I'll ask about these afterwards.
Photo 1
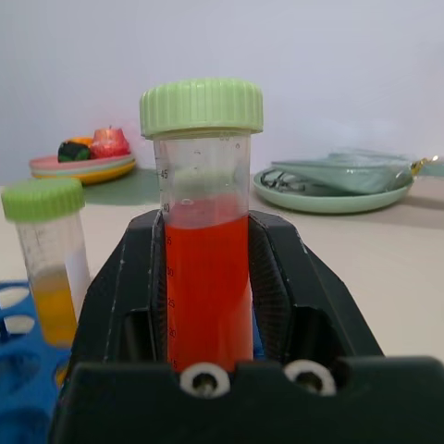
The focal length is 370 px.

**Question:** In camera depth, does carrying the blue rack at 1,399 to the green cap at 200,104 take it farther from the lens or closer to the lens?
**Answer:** closer

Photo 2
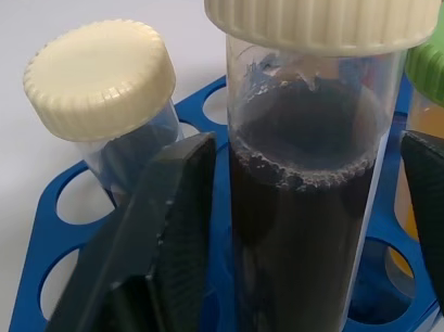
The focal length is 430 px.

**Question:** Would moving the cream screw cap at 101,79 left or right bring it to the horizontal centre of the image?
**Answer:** right

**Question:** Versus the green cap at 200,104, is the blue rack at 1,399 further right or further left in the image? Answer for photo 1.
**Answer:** left

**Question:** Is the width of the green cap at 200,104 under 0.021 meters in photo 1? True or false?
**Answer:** True

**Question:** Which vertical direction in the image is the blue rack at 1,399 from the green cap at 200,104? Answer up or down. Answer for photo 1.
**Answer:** down

